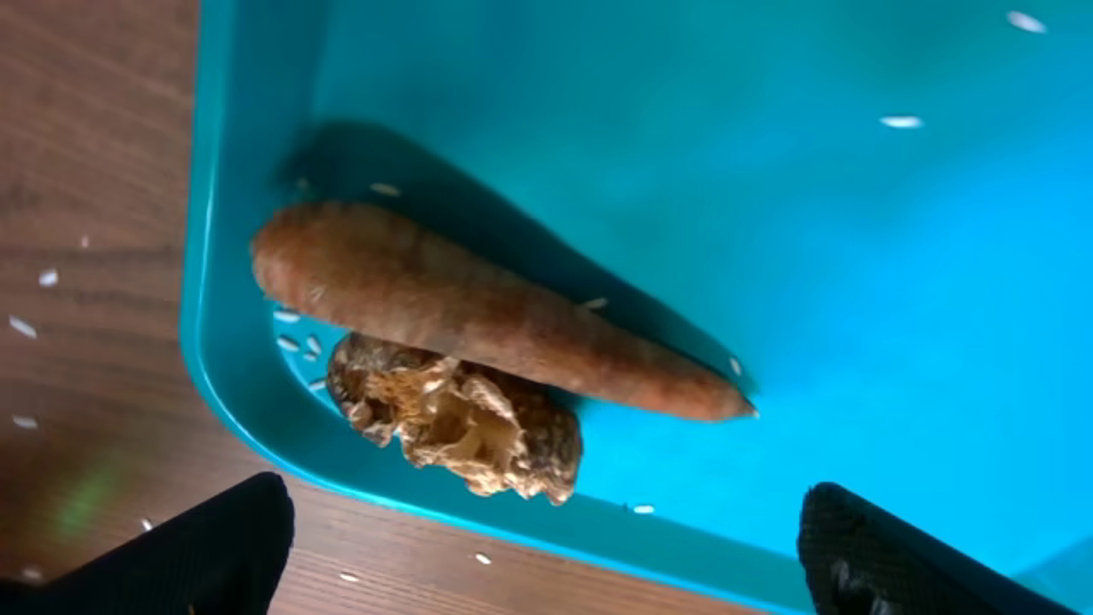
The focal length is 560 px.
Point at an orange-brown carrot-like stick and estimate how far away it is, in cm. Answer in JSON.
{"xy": [350, 263], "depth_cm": 10.7}
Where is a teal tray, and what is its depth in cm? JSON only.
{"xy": [642, 144], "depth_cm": 11.5}
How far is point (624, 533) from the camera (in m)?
0.18
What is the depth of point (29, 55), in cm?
11.2
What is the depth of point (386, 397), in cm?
14.3
